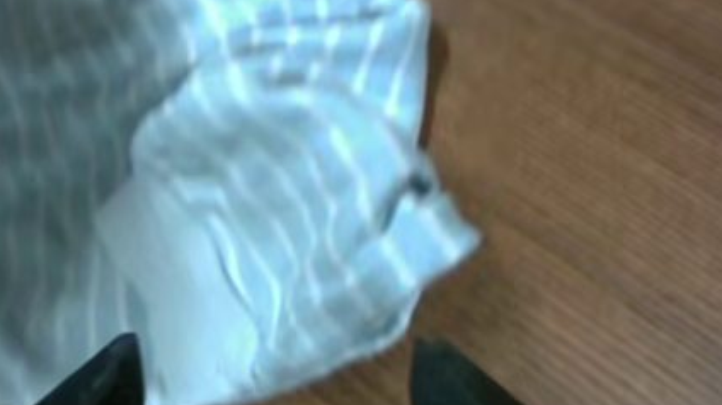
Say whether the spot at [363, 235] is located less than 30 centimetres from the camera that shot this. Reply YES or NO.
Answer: YES
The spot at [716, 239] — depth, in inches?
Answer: 5.8 inches
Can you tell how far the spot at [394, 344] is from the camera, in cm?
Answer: 15.4 centimetres
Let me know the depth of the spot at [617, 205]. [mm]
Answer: 150 millimetres
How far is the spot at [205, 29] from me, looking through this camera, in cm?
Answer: 16.0 centimetres
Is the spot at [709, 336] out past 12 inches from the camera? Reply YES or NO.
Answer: NO
